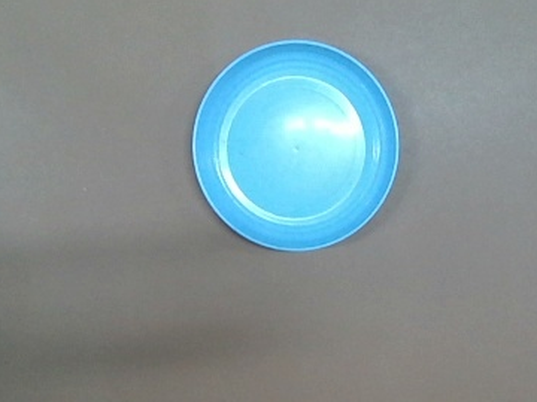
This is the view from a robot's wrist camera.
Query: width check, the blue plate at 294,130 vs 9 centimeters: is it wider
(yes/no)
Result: Yes.
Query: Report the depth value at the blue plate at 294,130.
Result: 564 millimeters.
